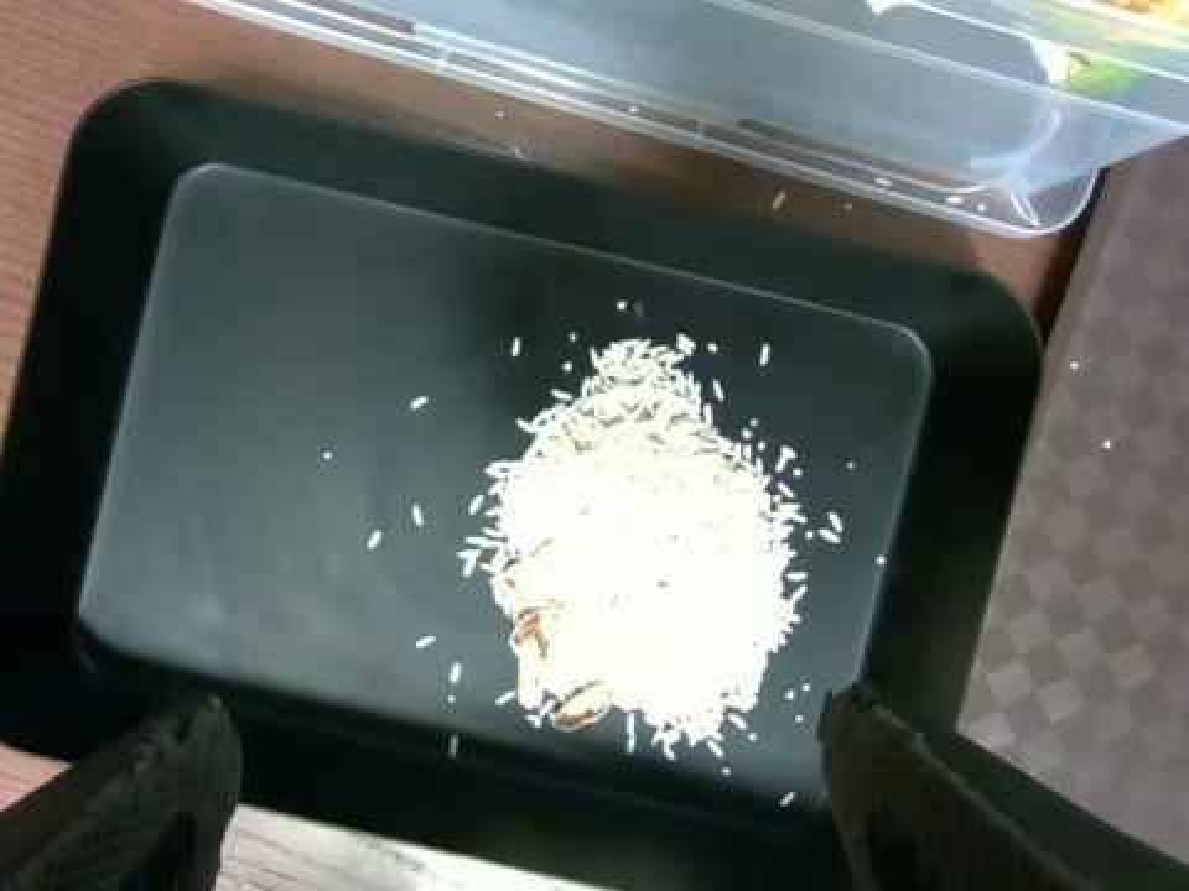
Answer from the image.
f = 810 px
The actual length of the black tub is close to 271 millimetres.
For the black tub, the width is 189 millimetres.
